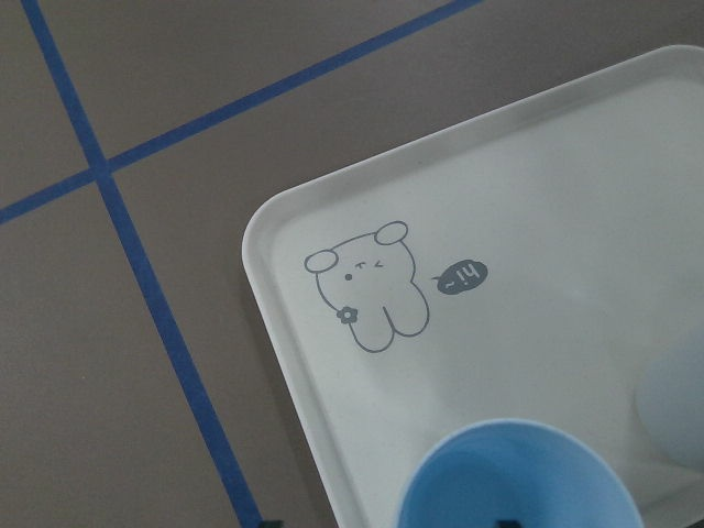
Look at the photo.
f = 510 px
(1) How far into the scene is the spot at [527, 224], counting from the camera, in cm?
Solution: 28.1
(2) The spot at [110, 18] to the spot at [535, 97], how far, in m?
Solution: 0.283
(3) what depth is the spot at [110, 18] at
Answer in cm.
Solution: 34.4
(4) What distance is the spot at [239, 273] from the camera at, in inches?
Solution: 11.0
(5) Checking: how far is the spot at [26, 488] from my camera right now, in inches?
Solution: 9.6
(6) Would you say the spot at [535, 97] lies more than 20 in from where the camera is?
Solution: no
